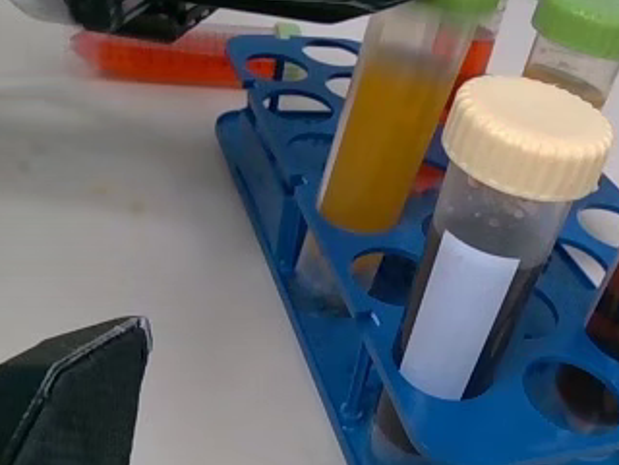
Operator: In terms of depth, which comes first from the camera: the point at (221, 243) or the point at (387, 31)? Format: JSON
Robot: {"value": "point at (387, 31)"}
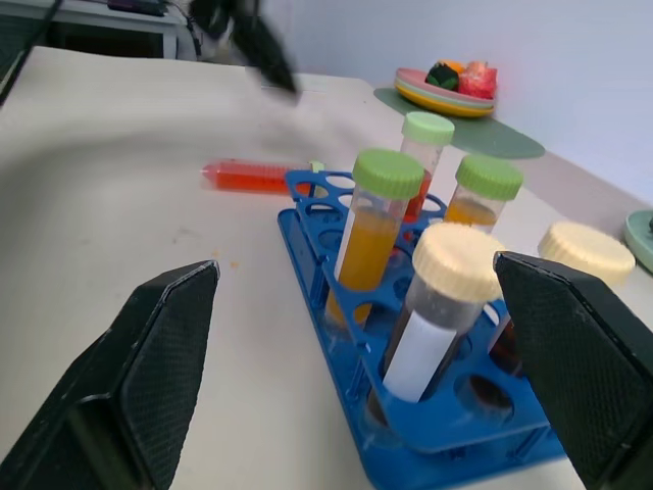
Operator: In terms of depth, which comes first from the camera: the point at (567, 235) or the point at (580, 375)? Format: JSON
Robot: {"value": "point at (580, 375)"}
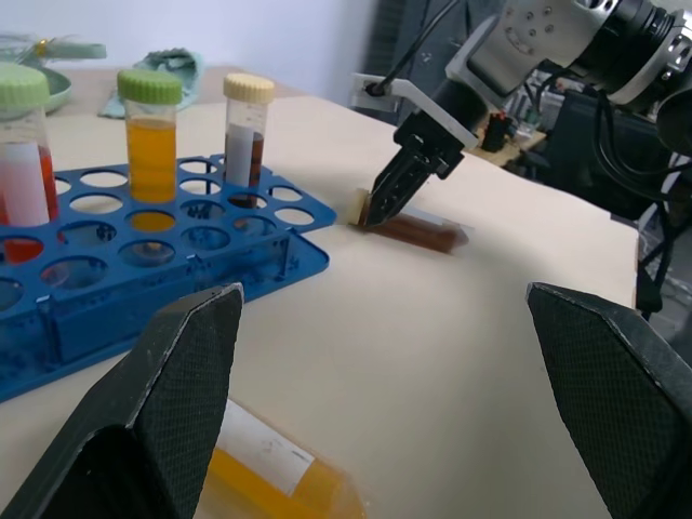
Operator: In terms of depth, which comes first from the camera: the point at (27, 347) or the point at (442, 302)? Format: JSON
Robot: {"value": "point at (27, 347)"}
